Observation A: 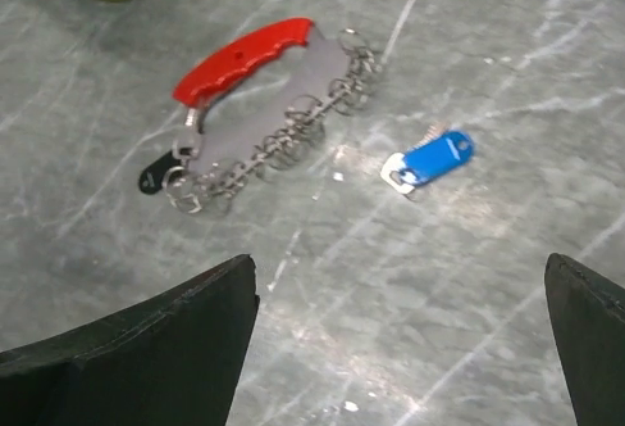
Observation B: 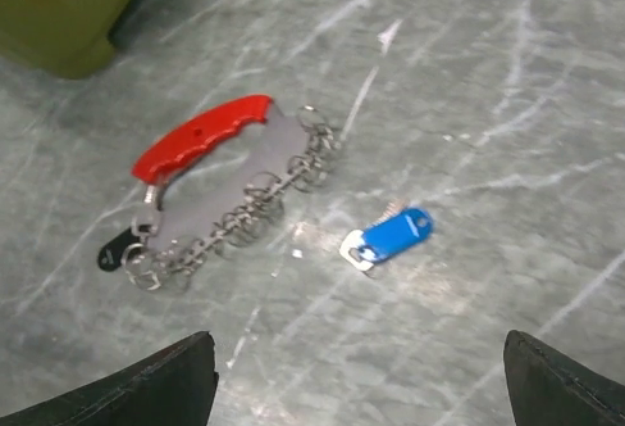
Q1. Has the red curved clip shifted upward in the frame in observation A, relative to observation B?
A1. yes

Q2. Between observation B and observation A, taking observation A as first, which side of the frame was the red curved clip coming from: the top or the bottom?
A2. the top

